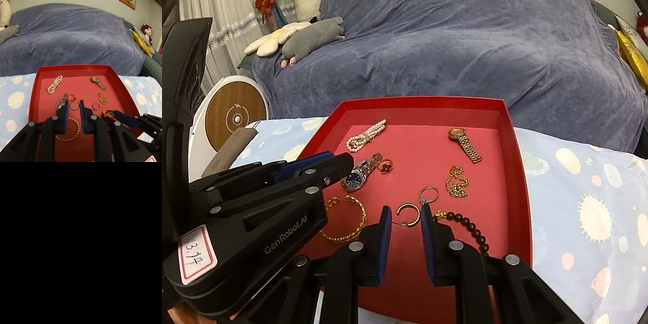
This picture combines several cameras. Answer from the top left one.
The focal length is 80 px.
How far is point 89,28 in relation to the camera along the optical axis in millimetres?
834

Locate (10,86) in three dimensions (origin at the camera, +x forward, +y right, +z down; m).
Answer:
(0.180, -0.239, 0.018)

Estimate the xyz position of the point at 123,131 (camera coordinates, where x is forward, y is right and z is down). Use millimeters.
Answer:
(54, 42, 47)

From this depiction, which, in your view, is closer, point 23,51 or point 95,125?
point 95,125

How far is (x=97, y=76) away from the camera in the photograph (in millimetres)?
282

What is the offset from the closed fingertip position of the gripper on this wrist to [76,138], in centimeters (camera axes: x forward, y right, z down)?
(0.2, 0.3, 8.4)

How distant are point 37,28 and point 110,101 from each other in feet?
3.575

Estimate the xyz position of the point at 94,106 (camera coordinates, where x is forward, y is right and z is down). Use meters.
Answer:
(0.196, 0.036, 0.068)

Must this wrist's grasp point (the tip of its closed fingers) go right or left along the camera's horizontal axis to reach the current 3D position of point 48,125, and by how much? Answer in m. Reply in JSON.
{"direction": "left", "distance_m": 0.021}

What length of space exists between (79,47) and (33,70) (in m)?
0.468

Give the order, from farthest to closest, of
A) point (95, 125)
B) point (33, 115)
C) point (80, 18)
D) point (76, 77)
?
point (80, 18) > point (76, 77) > point (33, 115) > point (95, 125)

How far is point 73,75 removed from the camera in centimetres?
25.5

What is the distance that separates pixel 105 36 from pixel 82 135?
3.345 ft

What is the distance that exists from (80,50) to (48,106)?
1.841 feet

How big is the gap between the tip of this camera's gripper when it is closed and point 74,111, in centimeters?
6.1

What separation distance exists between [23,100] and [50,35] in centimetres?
65.5

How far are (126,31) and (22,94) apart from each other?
5.234ft

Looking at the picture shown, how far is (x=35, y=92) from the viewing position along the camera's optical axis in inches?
6.28

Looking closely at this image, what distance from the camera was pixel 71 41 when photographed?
587 mm

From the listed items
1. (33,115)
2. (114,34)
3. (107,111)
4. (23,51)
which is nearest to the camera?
(33,115)

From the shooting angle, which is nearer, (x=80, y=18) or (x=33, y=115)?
(x=33, y=115)

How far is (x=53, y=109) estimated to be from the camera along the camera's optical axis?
171mm

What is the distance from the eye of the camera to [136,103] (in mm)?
227

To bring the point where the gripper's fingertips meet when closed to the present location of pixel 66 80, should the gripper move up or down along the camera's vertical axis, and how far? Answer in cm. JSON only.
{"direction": "up", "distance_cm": 4.1}

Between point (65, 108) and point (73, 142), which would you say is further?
point (73, 142)

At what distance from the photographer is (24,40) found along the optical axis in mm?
499

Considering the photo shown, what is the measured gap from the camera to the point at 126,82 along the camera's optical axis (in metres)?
0.295
